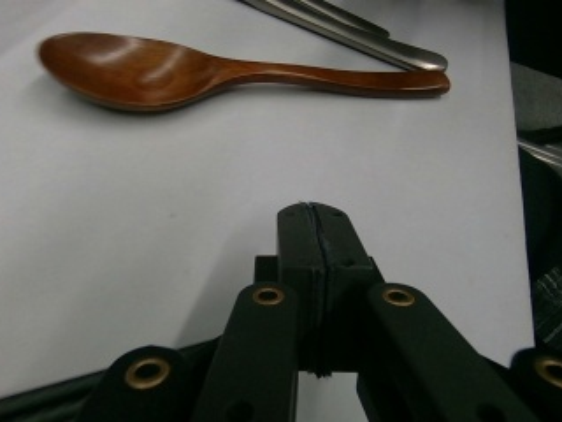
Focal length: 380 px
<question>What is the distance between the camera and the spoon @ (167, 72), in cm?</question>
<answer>About 15.2 cm.</answer>
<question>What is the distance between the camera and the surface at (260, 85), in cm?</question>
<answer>About 17.7 cm.</answer>
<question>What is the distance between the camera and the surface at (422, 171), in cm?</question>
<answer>About 16.5 cm.</answer>
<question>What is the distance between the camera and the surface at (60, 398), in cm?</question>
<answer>About 9.7 cm.</answer>
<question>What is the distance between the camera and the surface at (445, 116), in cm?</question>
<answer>About 18.7 cm.</answer>
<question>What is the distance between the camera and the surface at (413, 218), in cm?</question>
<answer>About 15.0 cm.</answer>
